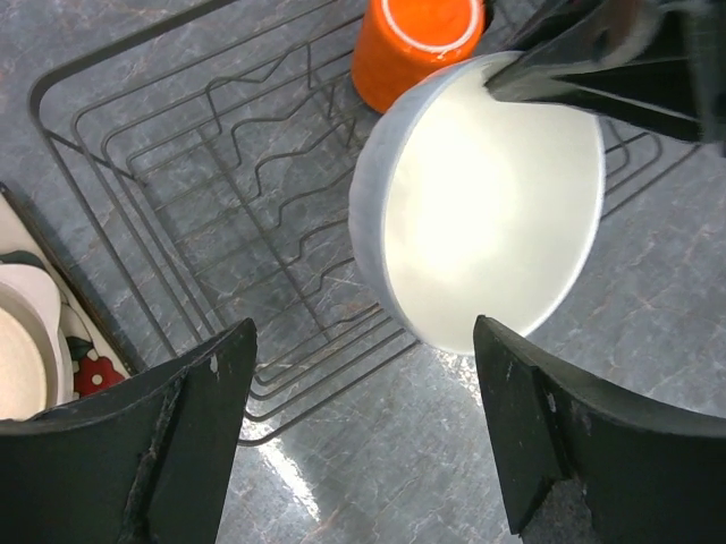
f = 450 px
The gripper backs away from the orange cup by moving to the left.
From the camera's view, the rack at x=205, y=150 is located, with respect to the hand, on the left.
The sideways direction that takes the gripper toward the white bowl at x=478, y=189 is right.
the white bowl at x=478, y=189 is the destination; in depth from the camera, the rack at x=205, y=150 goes closer
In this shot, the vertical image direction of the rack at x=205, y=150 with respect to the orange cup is down.
